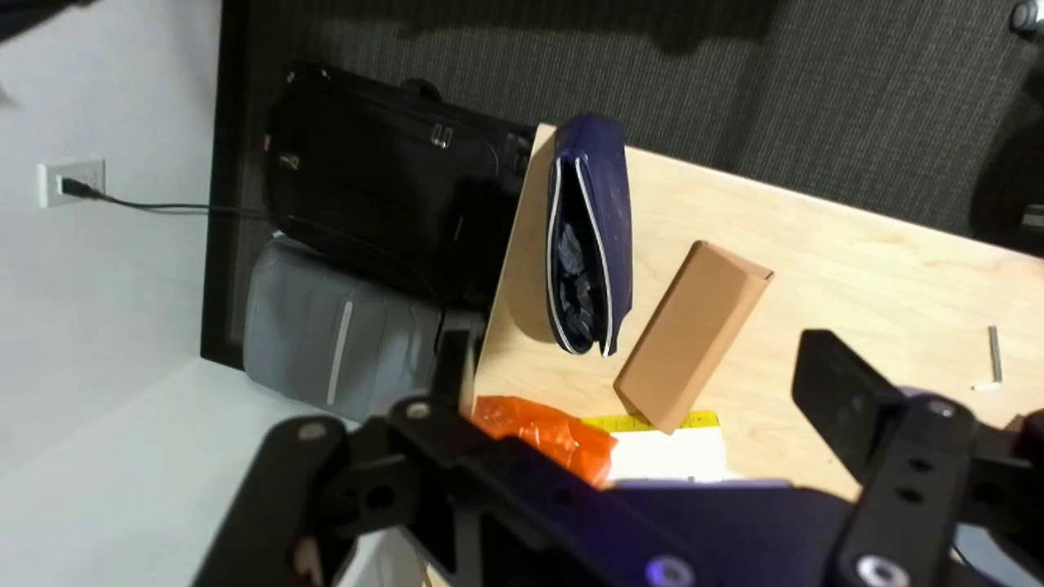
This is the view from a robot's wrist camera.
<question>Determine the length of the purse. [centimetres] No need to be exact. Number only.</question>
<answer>19</answer>
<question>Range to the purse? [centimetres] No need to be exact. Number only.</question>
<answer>44</answer>
